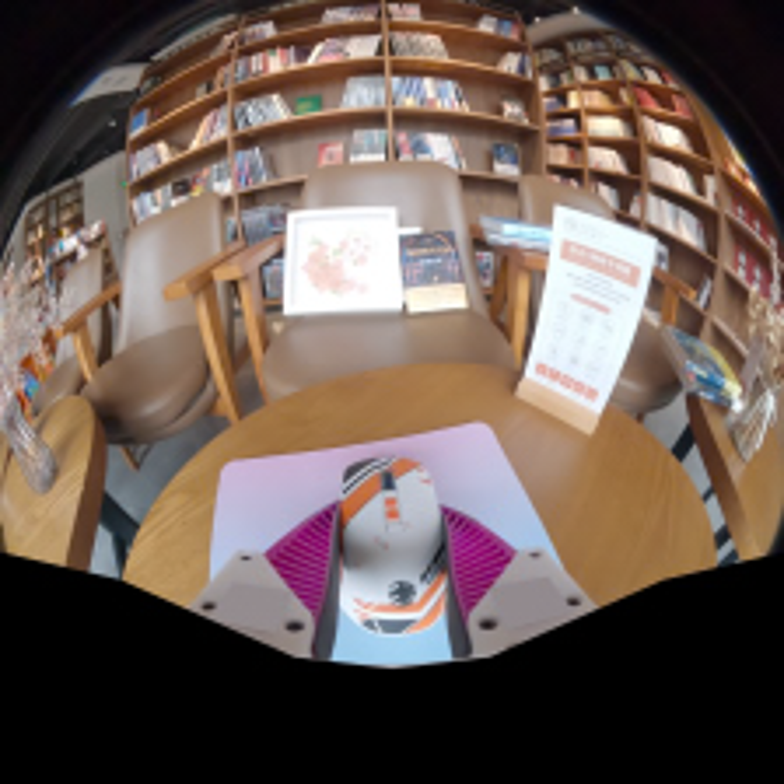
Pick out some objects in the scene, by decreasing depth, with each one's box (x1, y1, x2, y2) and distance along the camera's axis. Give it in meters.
1. dark book: [494, 144, 518, 175]; 1.287 m
2. dark book: [399, 231, 469, 312]; 0.702 m
3. white framed floral picture: [284, 206, 402, 315]; 0.692 m
4. brown leather armchair: [214, 161, 514, 402]; 0.592 m
5. brown leather armchair: [63, 192, 242, 444]; 0.568 m
6. brown leather armchair: [504, 175, 696, 416]; 0.490 m
7. white sign with wooden base: [518, 206, 658, 434]; 0.206 m

